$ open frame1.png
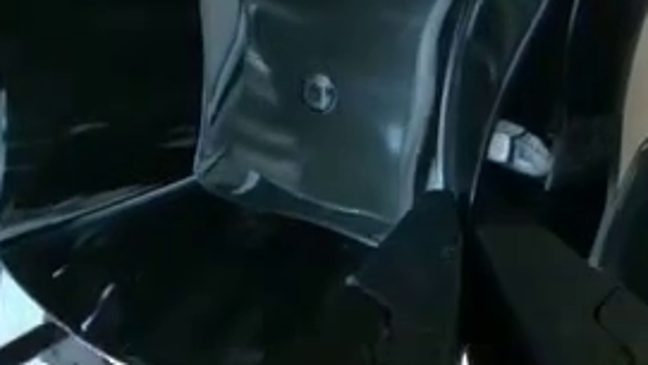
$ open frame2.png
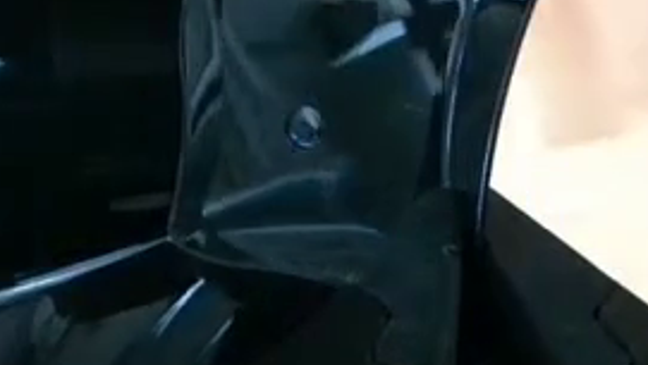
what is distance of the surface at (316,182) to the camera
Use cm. That's 13.7 centimetres.
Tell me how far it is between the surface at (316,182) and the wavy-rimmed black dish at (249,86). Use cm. About 2.3 centimetres, straight-line.
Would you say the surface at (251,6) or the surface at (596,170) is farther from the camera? The surface at (596,170), by depth.
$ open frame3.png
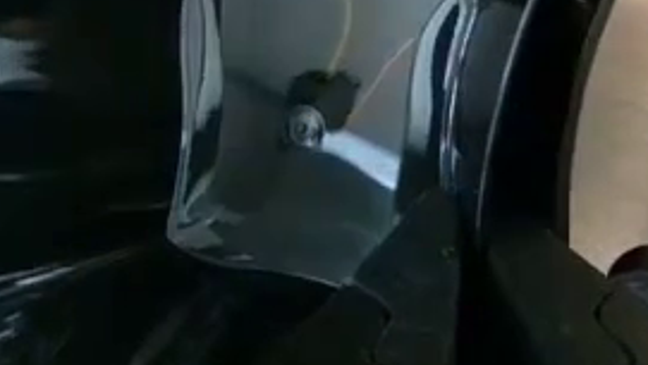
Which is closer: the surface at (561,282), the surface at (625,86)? Looks like the surface at (561,282).
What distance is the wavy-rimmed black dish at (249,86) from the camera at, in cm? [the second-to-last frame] Roughly 14.4 centimetres.
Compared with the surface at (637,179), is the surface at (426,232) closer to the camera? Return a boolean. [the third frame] True
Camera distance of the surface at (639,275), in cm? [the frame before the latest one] Roughly 37.3 centimetres.
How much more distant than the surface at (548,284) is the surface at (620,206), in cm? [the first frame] 5.9 centimetres behind.
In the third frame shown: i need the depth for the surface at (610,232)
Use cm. Approximately 13.1 centimetres.
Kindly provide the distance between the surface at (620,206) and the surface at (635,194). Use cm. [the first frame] approx 0.4 centimetres
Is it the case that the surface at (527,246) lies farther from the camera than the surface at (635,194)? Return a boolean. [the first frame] False
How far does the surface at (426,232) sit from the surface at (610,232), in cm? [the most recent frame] 5.5 centimetres or so.
